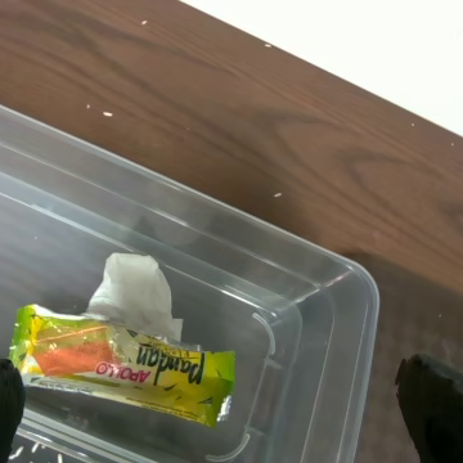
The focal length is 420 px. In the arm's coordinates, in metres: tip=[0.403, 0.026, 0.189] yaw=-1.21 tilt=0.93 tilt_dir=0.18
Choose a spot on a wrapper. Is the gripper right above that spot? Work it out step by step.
Wrapper: at (77, 354)
Where the gripper would land: (132, 413)
Gap right in the picture ~ -0.038 m
Gap up in the picture ~ 0.030 m
Picture right, in the arm's axes = (cos(yaw), sin(yaw)) = (cos(-1.21), sin(-1.21)) = (0.353, -0.936)
Picture up, in the arm's axes = (-sin(yaw), cos(yaw)) = (0.936, 0.353)
Move = gap right * picture right + gap up * picture up = -0.038 * (0.353, -0.936) + 0.030 * (0.936, 0.353) = (0.015, 0.046) m
New position = tip + move = (0.403, 0.026) + (0.015, 0.046) = (0.418, 0.072) m
Distance to move = sqrt(0.015**2 + 0.046**2) = 0.048 m
Lined up (within 0.02 m)? 0.048 >= 0.02, so no
